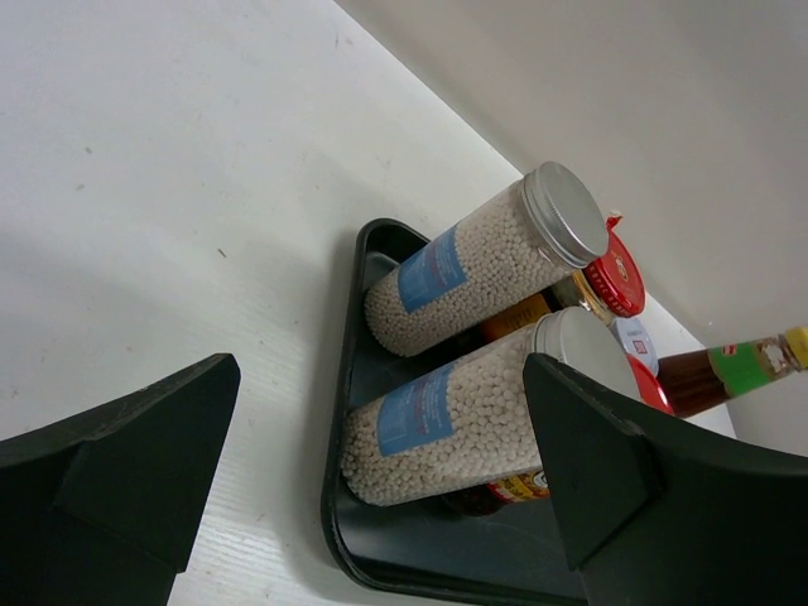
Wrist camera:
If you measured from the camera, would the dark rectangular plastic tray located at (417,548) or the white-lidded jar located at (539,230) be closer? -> the white-lidded jar
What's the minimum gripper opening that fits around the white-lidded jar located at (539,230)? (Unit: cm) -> 5.5cm
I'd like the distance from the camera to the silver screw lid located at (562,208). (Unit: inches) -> 9.5in
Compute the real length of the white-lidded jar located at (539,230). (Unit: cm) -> 15.5cm
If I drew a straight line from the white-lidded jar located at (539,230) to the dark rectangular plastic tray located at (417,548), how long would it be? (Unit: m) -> 0.191m
